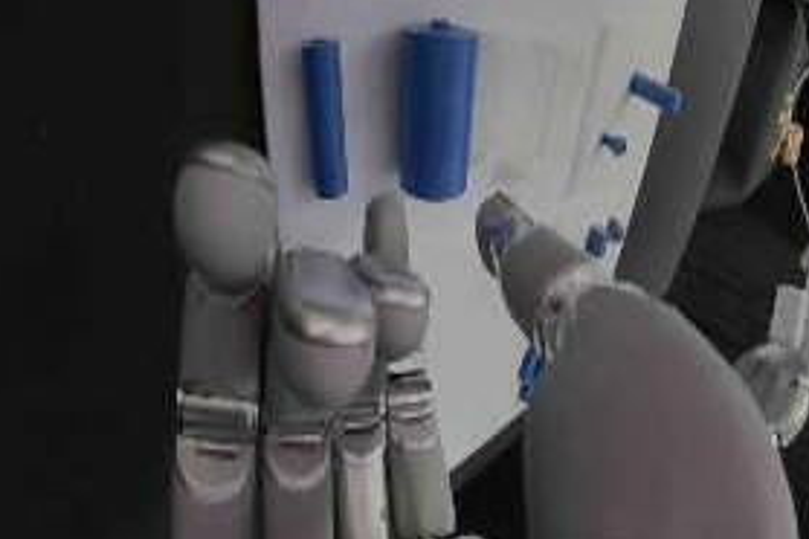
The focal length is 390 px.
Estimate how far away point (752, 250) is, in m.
1.917
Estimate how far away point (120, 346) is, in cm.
12.9
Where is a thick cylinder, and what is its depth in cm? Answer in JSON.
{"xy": [439, 105], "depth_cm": 14.5}
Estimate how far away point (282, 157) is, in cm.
14.1
